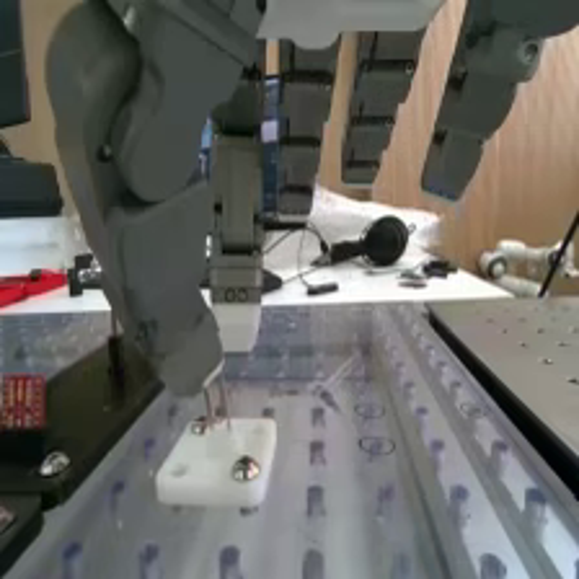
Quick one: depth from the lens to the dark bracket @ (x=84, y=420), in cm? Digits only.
16.6
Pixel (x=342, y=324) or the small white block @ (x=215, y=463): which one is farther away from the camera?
pixel (x=342, y=324)
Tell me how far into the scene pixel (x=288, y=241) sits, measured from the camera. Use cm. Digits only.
108.5
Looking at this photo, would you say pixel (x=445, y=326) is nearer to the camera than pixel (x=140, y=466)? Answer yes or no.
no
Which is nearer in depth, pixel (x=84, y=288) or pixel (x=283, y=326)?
pixel (x=283, y=326)
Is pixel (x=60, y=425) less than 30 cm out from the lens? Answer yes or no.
yes
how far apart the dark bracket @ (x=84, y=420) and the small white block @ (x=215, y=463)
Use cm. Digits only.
7.9
